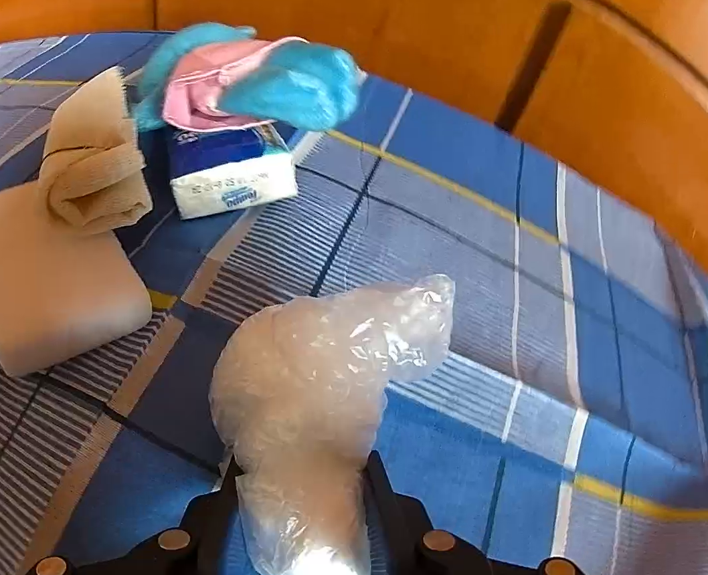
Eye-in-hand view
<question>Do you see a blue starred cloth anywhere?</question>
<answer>nope</answer>
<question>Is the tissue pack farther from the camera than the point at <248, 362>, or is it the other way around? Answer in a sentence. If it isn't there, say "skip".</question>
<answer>Between the tissue pack and the point at <248, 362>, the more distant from the lens is the tissue pack.</answer>
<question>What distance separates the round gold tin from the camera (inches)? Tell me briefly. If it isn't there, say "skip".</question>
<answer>skip</answer>
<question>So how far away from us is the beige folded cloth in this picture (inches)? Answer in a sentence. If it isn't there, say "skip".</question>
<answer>From where the picture was taken, the beige folded cloth is about 4.3 in away.</answer>
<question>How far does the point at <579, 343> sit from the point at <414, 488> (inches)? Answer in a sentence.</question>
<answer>A straight line from the point at <414, 488> to the point at <579, 343> would be 5.1 in long.</answer>
